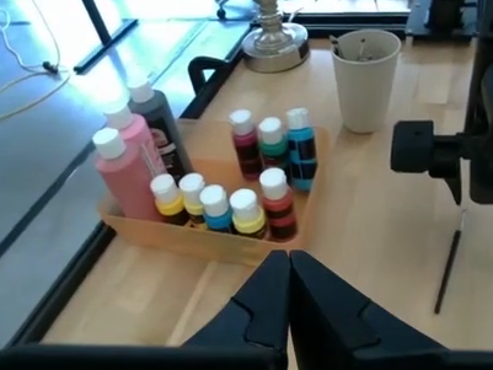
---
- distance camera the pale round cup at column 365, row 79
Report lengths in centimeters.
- 50.2 cm.
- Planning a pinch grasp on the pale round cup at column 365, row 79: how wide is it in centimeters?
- 7.2 cm.
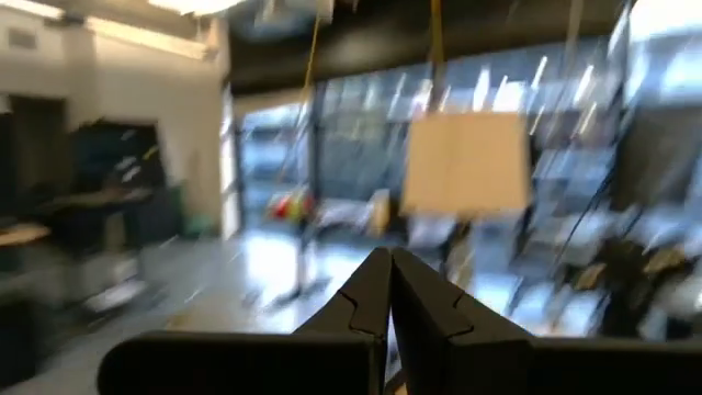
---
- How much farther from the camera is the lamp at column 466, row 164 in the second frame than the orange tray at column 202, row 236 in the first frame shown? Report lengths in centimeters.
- 26.2 cm.
